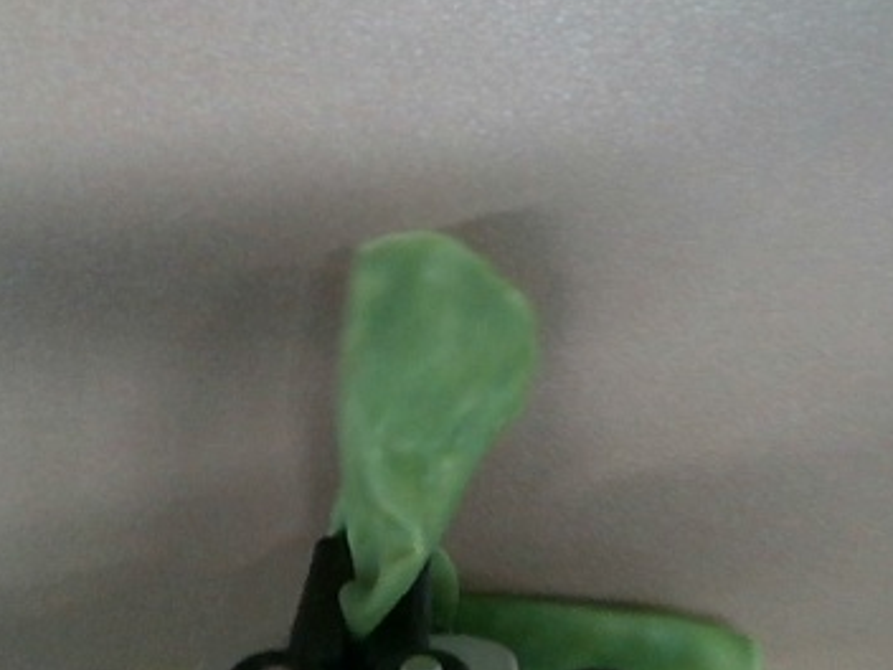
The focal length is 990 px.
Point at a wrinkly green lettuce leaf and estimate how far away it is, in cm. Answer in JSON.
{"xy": [440, 341], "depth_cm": 14.1}
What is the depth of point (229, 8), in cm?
14.0
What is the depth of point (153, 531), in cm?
15.3
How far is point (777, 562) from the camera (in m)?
0.16
